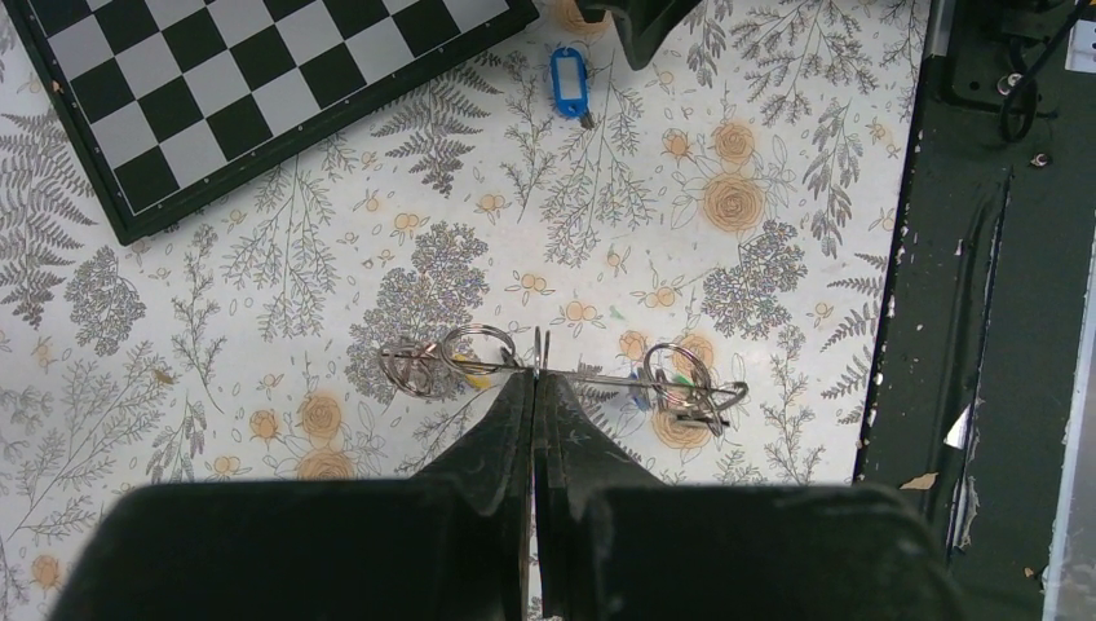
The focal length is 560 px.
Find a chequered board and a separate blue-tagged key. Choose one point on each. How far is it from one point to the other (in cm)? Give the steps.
Chequered board: at (199, 78), depth ≈ 37.1 cm
Separate blue-tagged key: at (569, 67), depth ≈ 37.8 cm
Difference across the image ≈ 25.0 cm
Depth difference = 37.8 - 37.1 = 0.7 cm
Total distance = sqrt(difference across the image^2 + depth difference^2) = sqrt(25.0^2 + 0.7^2) = 25.0 cm
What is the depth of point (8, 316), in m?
0.383
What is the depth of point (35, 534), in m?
0.369
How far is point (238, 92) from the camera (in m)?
0.369
